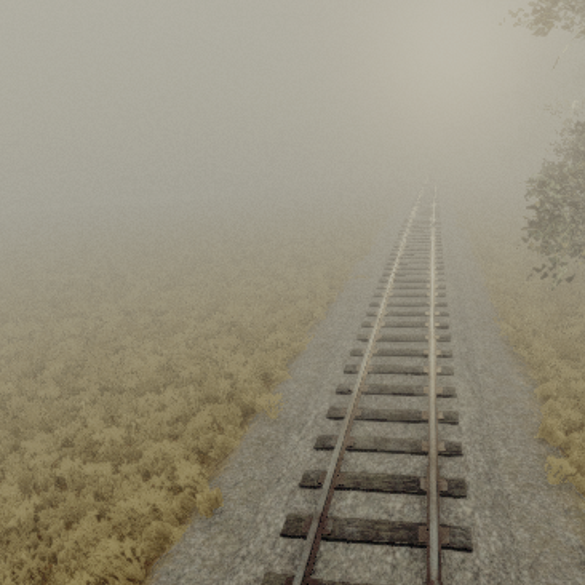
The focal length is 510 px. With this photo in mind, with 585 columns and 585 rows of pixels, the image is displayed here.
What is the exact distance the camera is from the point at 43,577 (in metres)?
7.26

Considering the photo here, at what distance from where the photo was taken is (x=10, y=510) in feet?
26.5

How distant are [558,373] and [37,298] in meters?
20.7

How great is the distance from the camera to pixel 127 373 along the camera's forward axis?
13.9 meters

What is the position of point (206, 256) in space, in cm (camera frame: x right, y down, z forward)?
(-450, -179, 2855)

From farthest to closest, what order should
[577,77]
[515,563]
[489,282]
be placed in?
[577,77] → [489,282] → [515,563]

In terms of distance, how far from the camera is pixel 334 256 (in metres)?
27.2

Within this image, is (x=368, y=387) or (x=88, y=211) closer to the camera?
(x=368, y=387)

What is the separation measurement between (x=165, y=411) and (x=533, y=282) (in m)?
14.0

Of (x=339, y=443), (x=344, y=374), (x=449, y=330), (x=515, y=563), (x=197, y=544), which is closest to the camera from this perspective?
(x=515, y=563)

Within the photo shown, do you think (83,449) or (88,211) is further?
(88,211)

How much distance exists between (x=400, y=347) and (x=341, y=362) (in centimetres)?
171

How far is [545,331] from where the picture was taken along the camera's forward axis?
14052 mm

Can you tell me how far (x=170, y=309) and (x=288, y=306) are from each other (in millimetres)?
4728

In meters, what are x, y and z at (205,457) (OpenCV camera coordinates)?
(-1.68, 3.29, 9.94)

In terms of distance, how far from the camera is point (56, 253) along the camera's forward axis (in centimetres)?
3482

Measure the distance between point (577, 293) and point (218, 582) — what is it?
1645 centimetres

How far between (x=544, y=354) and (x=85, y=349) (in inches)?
525

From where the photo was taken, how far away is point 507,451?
27.0 ft

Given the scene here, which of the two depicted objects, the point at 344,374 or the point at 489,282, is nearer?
the point at 344,374

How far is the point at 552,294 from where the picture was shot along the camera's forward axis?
17637mm
